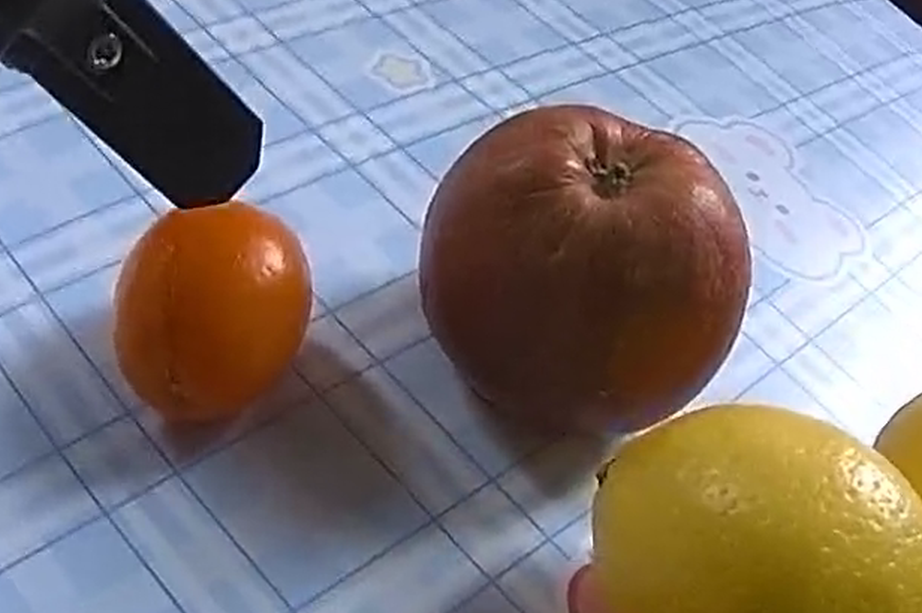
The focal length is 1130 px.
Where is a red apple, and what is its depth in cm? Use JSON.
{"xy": [584, 262], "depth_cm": 19.7}
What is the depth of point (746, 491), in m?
0.17
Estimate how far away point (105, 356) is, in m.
0.21
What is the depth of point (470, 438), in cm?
22.4
